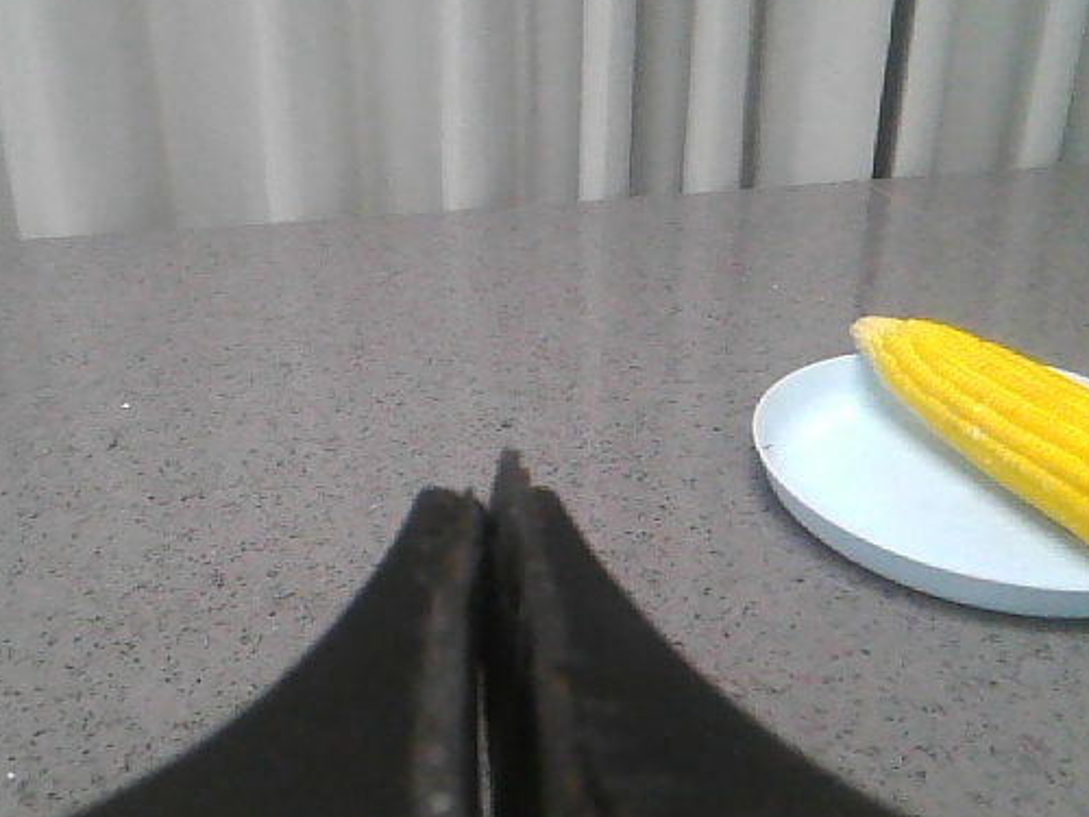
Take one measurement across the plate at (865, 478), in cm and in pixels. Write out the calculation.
Physical size ≈ 15.4 cm
Edges: (763, 396), (1088, 615)
Size in the image = sqrt((1088 - 763)^2 + (615 - 396)^2) = 392 px
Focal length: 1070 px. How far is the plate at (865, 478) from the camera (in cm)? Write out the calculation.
Depth = focal length * physical size / size in the image = 1070 * 15.4 / 392 = 42.0 cm
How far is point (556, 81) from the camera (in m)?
0.807
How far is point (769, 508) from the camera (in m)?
0.433
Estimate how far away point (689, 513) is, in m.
0.431
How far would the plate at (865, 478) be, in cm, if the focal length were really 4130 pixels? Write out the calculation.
Depth = focal length * physical size / size in the image = 4130 * 15.4 / 392 = 162.2 cm
